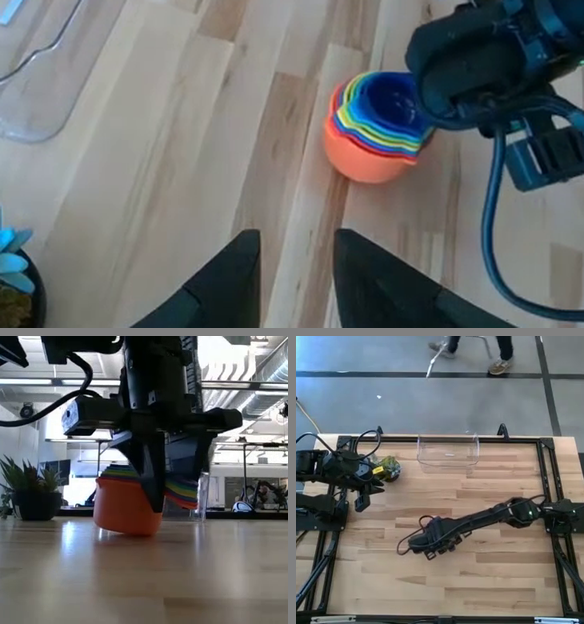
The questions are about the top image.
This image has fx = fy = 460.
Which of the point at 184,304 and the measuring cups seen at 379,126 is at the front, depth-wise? the point at 184,304
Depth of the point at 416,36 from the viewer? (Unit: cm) 29.8cm
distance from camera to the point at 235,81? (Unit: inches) 16.7in
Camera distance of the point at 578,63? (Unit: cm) 27.7cm
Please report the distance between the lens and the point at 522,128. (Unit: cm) 31.6cm
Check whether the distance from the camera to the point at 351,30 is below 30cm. nope
